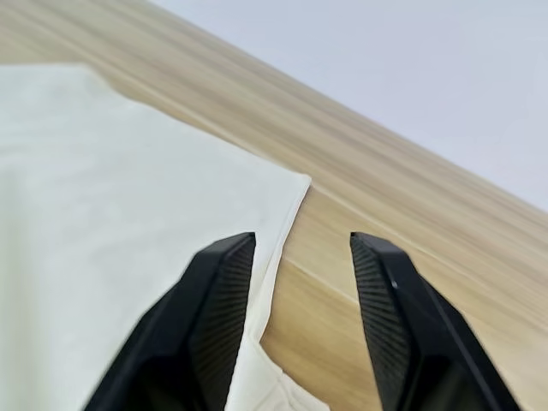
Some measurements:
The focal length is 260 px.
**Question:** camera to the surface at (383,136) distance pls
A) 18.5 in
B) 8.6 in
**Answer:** A

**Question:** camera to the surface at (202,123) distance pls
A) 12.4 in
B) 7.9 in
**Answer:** A

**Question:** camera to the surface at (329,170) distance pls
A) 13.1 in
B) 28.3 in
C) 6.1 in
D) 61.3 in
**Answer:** A

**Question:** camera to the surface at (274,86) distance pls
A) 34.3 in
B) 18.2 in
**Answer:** B

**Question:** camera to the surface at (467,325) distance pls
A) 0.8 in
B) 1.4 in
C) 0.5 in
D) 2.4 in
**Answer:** D

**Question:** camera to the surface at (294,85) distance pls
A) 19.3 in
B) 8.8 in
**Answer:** A

